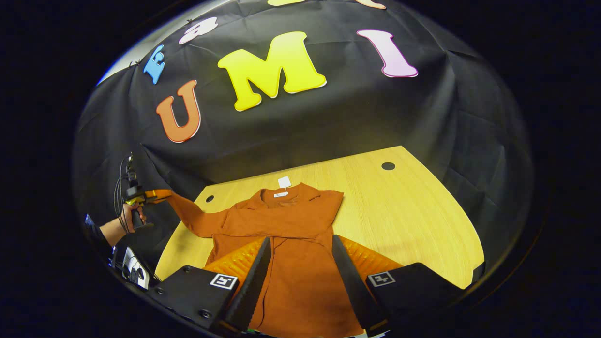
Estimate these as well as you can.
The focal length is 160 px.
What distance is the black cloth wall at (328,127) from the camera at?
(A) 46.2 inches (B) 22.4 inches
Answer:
(B) 22.4 inches
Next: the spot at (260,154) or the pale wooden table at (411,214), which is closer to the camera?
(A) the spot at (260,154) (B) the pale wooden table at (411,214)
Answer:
(B) the pale wooden table at (411,214)
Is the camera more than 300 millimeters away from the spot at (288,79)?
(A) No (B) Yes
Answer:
(B) Yes
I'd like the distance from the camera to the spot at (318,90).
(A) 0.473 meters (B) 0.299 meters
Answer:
(A) 0.473 meters
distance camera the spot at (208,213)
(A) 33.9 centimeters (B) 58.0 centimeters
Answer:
(B) 58.0 centimeters
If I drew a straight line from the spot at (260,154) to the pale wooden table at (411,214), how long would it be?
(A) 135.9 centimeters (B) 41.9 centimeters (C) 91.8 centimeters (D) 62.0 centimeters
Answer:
(D) 62.0 centimeters
